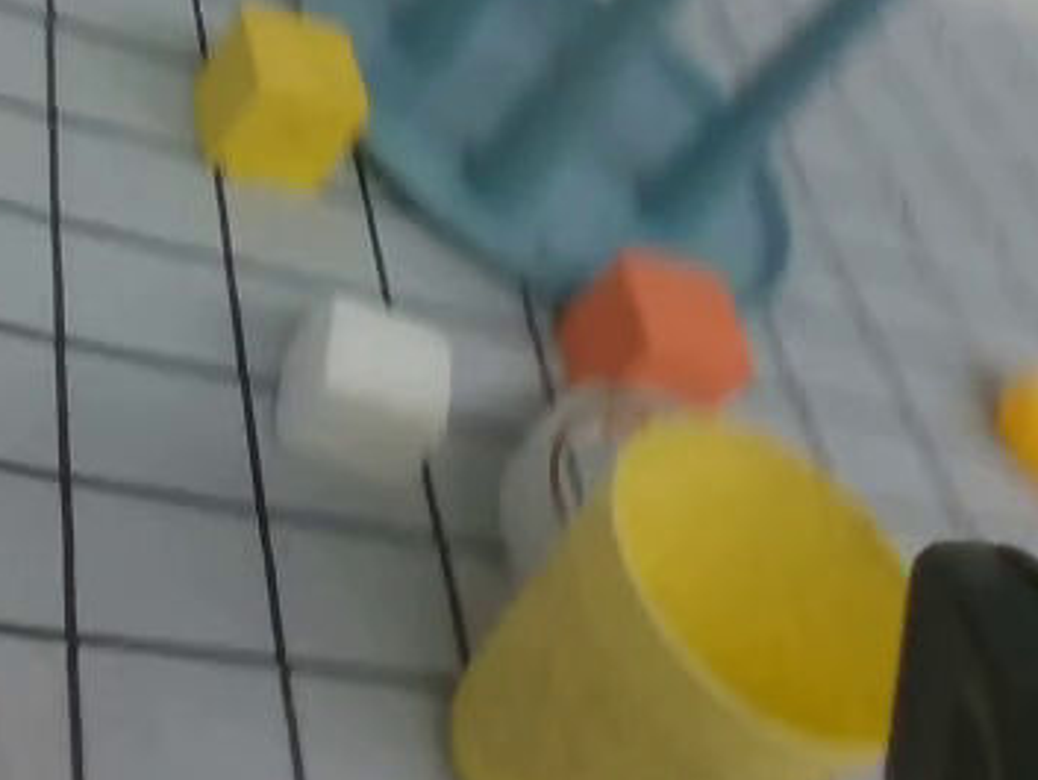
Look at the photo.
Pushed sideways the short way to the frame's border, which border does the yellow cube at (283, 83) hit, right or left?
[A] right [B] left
[B] left
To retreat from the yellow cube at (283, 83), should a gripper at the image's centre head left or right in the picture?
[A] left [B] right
[B] right
